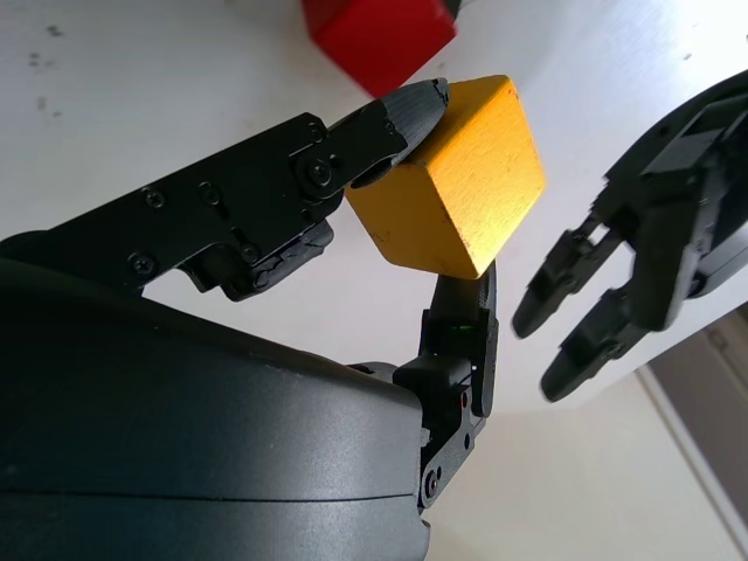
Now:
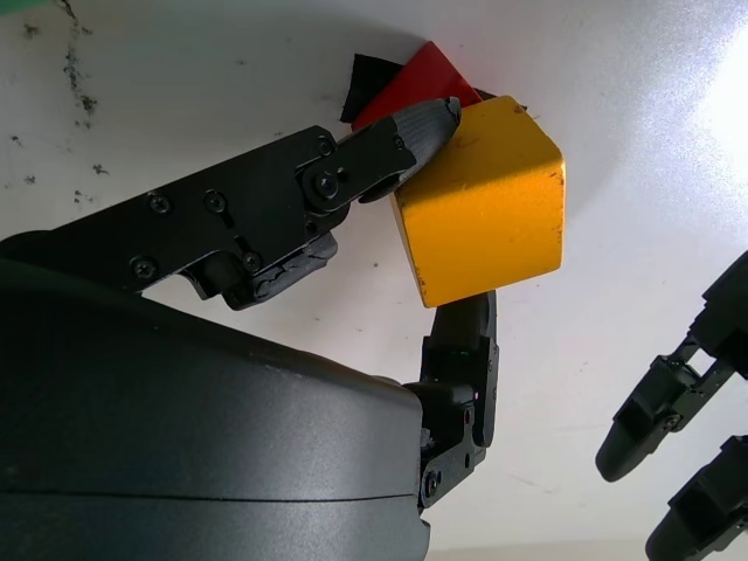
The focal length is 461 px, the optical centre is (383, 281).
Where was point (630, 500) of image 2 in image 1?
hidden
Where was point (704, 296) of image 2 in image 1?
[607, 175]
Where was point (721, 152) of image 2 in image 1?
[638, 45]
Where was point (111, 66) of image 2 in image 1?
out of view
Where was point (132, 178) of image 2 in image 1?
[81, 42]
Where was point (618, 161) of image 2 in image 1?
[545, 49]
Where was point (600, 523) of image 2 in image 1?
[528, 398]
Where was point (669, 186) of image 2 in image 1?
[591, 77]
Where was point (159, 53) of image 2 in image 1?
out of view
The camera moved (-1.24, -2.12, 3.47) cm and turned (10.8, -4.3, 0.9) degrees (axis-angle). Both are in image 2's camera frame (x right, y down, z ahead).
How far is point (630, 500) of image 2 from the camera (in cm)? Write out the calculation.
Match in image 1: hidden, so can't triangulate
Estimated depth ≈ 59.8 cm
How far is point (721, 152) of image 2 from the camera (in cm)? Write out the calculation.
Match in image 1: (638, 45)
Lens distortion: small
Without the rotation = (638, 45) rotated by (-10.8, 4.3, -0.9) degrees = (661, 135)
Parallax in x = 661 − 721 = -60 px
Pixels from centre = 661 − 383 = 278 px
Depth = (focal length × move right − pixels from centre × move ahead) ÷ parallax = (461 × (-1.24) − 278 × 3.47) ÷ (-60) = (-571.64 − 964.66) ÷ (-60) = -1536.3 ÷ (-60) = 25.6 cm
